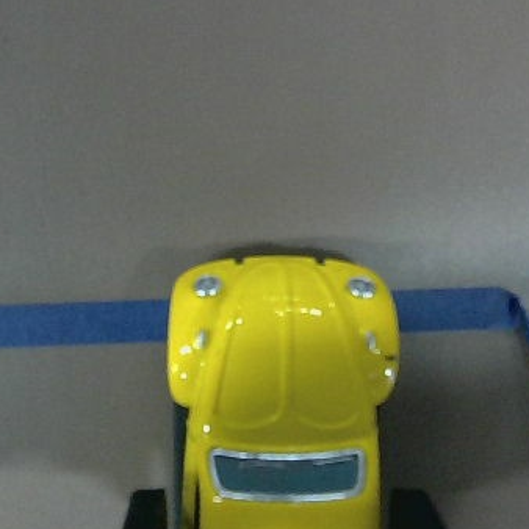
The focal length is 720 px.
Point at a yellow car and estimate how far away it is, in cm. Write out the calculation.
Position in the image: (282, 348)
Edges: (183, 446), (377, 446)
Apparent span = 377 − 183 = 194 px
True span ≈ 3.9 cm
Distance from the camera = focal length × true span / apparent span = 720 × 3.9 / 194 = 14.5 cm
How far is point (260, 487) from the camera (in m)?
0.140
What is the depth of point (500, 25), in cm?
16.2
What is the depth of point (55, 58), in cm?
16.1
